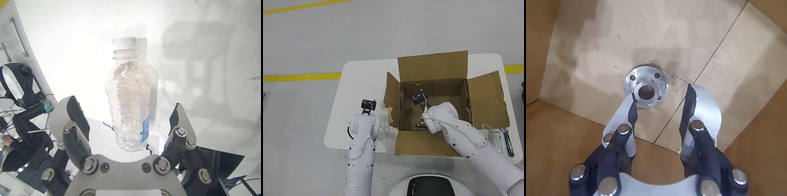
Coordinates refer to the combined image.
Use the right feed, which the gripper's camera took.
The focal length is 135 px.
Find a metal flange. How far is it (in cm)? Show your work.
Location: (646, 90)
Edge pixels: (631, 70), (662, 101)
Apparent size = sqrt((662 - 631)**2 + (101 - 70)**2) = 44 px
True size ~ 5.3 cm
Depth = focal length * true size / apparent size = 135 * 5.3 / 44 = 16.3 cm
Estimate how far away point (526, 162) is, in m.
0.11
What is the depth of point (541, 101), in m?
0.17
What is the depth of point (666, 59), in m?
0.16
